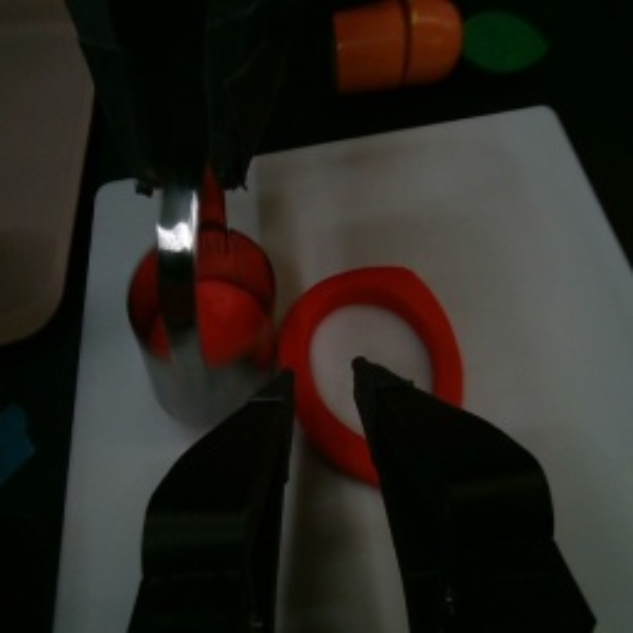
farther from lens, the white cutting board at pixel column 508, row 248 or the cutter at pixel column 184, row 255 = white cutting board
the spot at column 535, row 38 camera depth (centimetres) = 25.4
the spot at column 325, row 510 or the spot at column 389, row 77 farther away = spot at column 389, row 77
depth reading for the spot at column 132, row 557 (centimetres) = 15.3
